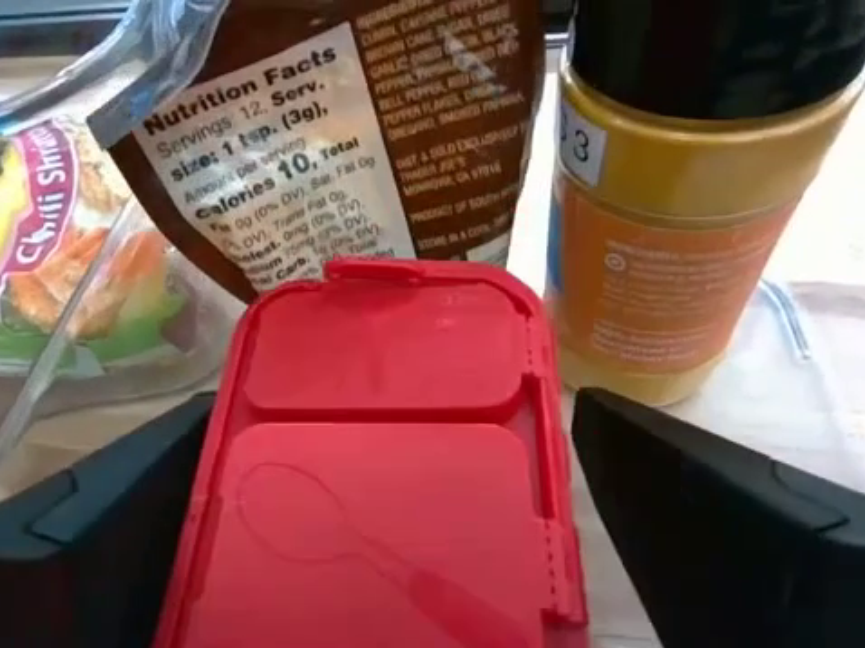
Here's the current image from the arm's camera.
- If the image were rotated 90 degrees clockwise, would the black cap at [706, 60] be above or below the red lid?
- below
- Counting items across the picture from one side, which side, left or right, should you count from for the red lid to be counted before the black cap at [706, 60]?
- left
